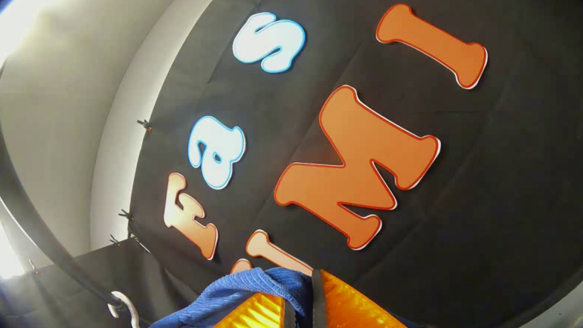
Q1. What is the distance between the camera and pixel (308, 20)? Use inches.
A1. Maybe 22.5in.

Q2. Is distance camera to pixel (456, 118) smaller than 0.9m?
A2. yes

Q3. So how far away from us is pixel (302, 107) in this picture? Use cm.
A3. Its depth is about 59.7cm.

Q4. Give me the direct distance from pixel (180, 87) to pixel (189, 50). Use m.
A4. Approximately 0.181m.

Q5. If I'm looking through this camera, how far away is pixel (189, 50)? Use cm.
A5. Looks like 78.5cm.

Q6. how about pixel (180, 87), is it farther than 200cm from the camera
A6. no

